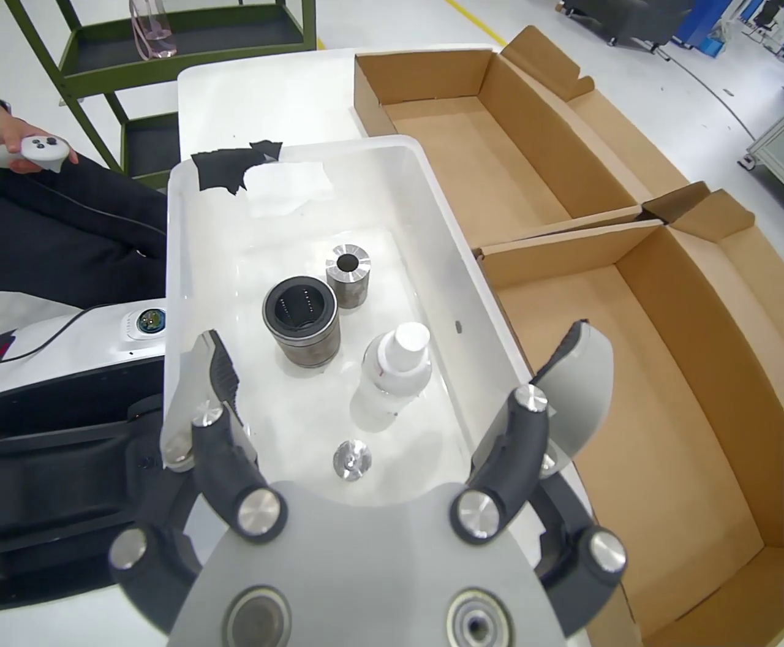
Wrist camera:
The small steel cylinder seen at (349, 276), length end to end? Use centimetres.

approximately 6.0 cm

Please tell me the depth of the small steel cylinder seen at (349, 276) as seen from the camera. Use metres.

approximately 0.239 m

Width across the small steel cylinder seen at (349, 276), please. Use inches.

approximately 1.4 in

